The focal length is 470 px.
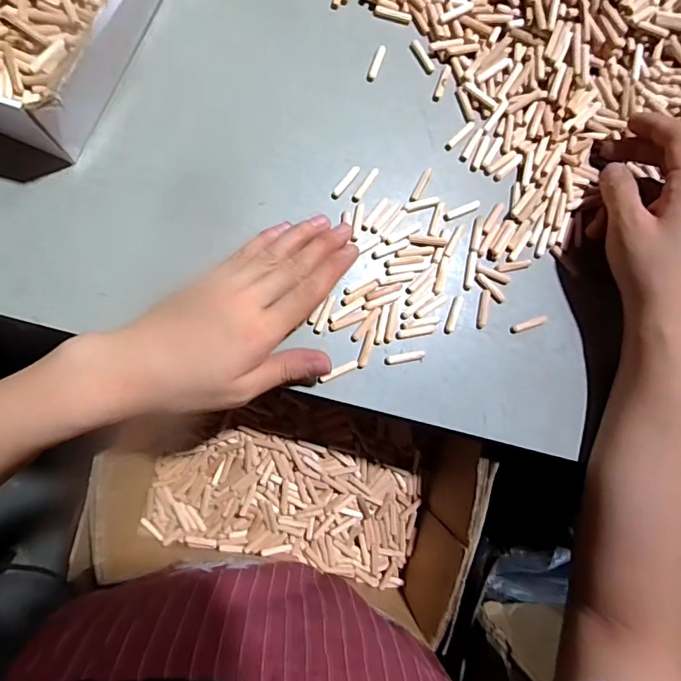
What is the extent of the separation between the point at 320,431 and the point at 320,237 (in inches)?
8.17

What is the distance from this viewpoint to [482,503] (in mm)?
391

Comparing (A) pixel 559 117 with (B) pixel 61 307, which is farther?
(A) pixel 559 117

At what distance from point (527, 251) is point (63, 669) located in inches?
14.96

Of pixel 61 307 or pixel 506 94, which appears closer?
pixel 61 307

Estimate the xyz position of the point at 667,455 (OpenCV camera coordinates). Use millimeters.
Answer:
(220, 77, 316)

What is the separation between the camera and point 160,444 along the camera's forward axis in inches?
17.35

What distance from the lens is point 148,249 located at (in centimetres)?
33.0

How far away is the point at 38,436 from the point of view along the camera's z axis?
270 millimetres

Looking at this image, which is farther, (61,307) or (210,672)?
(61,307)

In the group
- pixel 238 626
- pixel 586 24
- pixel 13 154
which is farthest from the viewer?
pixel 586 24

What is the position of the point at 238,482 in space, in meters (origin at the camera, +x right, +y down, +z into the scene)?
(-0.096, 0.133, 0.442)

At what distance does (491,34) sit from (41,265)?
38.4 centimetres

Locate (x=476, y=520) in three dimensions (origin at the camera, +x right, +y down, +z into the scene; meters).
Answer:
(0.113, 0.150, 0.393)

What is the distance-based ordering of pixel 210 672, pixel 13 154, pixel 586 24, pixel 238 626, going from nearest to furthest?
pixel 210 672 → pixel 238 626 → pixel 13 154 → pixel 586 24

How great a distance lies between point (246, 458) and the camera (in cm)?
44.7

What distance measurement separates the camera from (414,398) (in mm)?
348

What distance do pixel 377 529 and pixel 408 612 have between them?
0.248 feet

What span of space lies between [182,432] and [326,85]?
0.327 m

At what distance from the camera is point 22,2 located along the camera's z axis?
0.306m

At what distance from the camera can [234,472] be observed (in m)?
0.444

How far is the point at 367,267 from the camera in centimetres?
35.1

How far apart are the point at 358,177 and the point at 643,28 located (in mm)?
248
